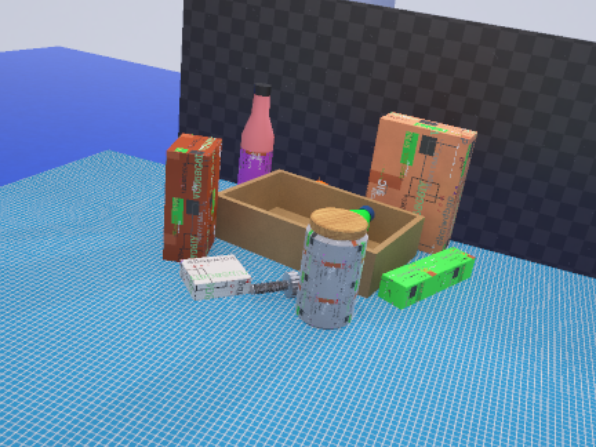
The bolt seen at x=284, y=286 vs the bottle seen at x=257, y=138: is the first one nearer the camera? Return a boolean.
True

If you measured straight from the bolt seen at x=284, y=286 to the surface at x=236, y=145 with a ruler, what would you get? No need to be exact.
32 inches

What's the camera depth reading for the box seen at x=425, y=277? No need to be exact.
35 inches

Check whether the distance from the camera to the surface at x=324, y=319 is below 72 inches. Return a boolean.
True

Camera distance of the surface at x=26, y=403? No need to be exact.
24 inches

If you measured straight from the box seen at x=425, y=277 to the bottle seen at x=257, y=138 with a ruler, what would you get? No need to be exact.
16 inches

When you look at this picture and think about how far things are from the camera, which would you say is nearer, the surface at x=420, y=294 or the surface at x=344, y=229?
The surface at x=344, y=229

